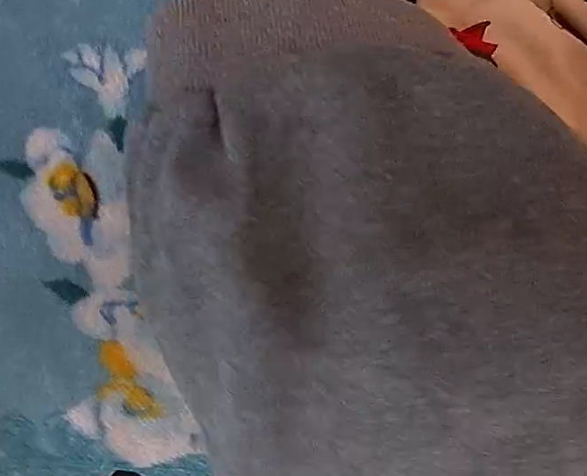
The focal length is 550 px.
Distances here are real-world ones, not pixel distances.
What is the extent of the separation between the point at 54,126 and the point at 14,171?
0.02m

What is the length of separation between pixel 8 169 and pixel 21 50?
0.05m

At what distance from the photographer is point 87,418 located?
0.764 feet

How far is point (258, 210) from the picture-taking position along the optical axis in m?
0.15

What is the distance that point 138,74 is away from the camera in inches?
8.42

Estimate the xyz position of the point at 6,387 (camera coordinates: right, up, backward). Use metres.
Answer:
(-0.127, -0.060, -0.210)

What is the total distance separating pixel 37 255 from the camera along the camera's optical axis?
0.684 ft

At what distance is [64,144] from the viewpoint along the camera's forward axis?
0.674 ft

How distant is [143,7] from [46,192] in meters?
0.08

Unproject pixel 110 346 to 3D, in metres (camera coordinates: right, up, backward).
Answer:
(-0.083, -0.046, -0.233)

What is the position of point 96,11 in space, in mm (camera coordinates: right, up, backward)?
(-81, 92, -198)

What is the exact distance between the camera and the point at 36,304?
0.21 metres

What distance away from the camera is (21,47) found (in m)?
0.19

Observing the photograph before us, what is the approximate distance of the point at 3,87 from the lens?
187mm

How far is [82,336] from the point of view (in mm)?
225
